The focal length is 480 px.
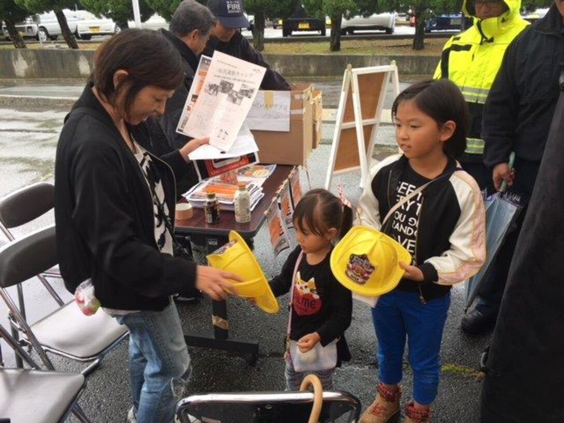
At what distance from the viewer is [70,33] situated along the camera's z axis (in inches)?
559

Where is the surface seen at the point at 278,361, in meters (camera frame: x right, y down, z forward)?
(-0.02, 0.89, 2.84)

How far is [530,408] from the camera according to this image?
67.2 inches

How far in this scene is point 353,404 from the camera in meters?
1.23

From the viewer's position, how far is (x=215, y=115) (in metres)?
2.45

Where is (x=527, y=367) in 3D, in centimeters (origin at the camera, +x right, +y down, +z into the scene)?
(84, 53, 164)

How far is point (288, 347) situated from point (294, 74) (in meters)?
10.7

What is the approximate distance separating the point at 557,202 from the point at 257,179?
1.75 metres

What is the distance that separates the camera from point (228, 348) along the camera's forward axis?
2.81m

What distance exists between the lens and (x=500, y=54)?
2545 millimetres

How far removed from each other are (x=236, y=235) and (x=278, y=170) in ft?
4.86

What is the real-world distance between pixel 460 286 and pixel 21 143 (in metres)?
6.64

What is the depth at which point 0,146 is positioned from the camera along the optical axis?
23.4 ft

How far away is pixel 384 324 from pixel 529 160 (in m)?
1.12

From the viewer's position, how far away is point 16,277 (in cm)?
201

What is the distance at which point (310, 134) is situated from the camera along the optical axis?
334 centimetres

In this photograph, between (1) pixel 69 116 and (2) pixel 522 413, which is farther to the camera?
(2) pixel 522 413

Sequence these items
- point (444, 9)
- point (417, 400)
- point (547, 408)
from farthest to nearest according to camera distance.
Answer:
point (444, 9)
point (417, 400)
point (547, 408)

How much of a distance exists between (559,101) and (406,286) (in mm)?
882

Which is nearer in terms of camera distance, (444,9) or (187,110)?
(187,110)

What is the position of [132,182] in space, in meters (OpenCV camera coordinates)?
(-0.46, -0.09, 1.46)

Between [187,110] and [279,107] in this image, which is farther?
[279,107]

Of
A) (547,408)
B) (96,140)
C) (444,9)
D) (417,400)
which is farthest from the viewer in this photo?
(444,9)
